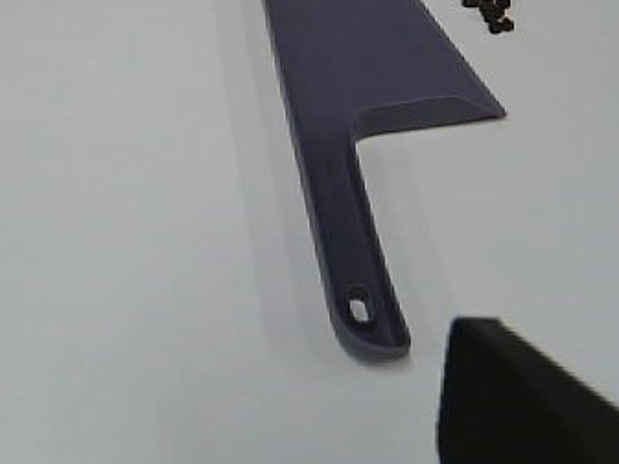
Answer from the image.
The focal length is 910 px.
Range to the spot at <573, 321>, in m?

0.406 metres

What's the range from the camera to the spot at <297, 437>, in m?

0.371 metres

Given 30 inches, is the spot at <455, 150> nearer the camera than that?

Yes

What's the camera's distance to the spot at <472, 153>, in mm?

457 millimetres

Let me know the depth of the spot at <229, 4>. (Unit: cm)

52.0 centimetres

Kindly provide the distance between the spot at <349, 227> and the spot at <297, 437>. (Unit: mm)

102 millimetres

